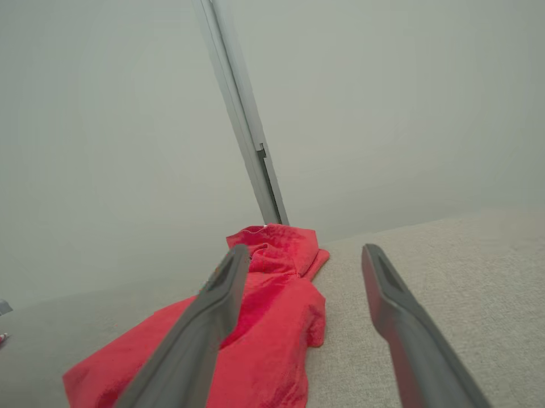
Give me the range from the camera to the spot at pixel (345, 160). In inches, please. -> 26.6
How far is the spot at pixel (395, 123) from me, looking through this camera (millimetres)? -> 629
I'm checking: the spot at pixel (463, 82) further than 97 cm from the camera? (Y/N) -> N
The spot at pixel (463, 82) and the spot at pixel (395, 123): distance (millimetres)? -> 160
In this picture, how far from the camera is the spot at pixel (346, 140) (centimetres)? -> 65.8
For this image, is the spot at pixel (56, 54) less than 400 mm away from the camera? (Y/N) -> N
